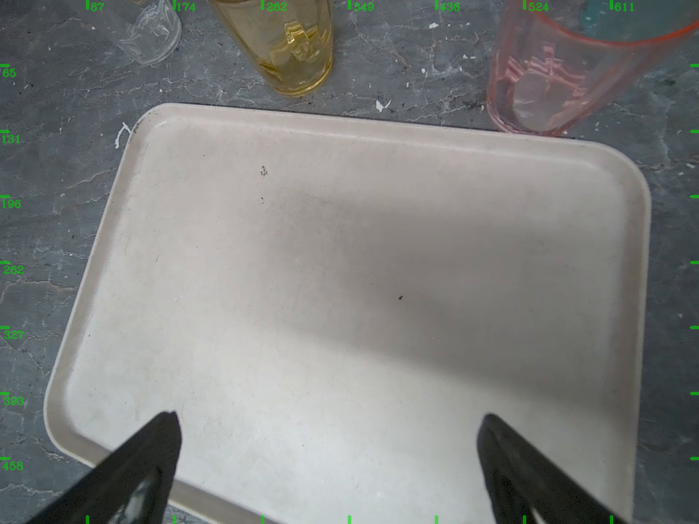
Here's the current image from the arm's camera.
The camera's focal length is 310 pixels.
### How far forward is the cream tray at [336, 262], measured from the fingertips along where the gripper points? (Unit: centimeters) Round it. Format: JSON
{"answer_cm": 13}

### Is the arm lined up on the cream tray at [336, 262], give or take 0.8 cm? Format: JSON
{"answer": false}

